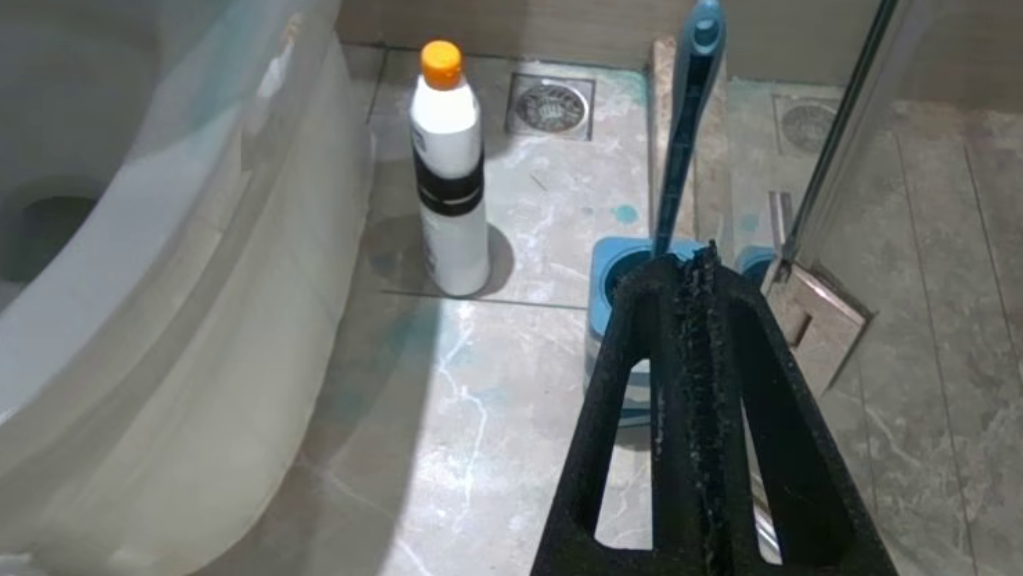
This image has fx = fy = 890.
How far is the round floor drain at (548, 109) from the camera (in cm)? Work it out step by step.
True size: about 8.3 cm
Opposite edges: (517, 109), (586, 109)
Apparent size = 586 - 517 = 69 px
Distance = focal length * true size / apparent size = 890 * 8.3 / 69 = 107.1 cm
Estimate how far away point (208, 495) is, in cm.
68.0
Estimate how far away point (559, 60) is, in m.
1.10
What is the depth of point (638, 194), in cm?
100.5
